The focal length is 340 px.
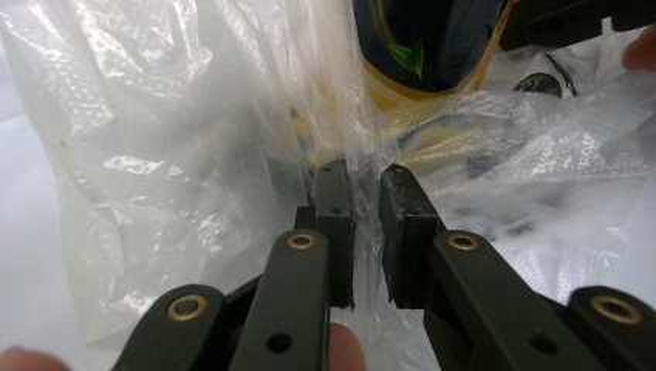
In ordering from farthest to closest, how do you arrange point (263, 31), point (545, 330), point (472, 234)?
point (263, 31) > point (472, 234) > point (545, 330)

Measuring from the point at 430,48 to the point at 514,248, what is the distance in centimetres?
6.6

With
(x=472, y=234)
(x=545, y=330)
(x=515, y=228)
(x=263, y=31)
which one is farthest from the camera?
(x=263, y=31)

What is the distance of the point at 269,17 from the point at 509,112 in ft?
0.30

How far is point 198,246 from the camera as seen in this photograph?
0.364ft

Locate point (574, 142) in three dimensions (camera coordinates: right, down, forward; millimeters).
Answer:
(77, -13, 103)

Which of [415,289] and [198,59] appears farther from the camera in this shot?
[198,59]

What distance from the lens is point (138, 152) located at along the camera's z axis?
12.3 centimetres

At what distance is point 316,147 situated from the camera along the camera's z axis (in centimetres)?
10.4

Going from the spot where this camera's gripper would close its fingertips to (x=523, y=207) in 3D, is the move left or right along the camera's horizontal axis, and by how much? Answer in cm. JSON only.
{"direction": "right", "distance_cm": 5.0}

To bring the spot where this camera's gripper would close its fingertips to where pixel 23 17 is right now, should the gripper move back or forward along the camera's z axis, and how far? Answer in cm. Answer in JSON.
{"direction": "forward", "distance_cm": 2.4}

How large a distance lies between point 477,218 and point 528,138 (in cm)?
3.0

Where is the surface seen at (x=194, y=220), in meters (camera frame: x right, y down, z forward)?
(-0.046, 0.012, 0.116)

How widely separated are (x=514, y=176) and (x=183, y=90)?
0.12 m

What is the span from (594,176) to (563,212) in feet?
0.05

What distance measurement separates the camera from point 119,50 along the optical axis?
0.446ft

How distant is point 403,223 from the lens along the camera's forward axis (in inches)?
2.89

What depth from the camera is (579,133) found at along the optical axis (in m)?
0.10

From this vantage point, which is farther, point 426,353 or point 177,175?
point 177,175

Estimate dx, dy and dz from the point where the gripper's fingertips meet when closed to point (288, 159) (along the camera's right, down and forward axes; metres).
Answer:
(-0.023, -0.010, 0.000)

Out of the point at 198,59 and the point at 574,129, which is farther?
the point at 198,59

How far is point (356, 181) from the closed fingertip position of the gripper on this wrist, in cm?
1.9

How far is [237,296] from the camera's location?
6.5 centimetres

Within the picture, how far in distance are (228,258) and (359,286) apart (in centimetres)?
4.8

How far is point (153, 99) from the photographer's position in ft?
0.43

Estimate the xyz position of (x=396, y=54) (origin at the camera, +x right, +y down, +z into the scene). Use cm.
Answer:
(2.1, -4.1, 10.5)

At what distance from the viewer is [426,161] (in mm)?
101
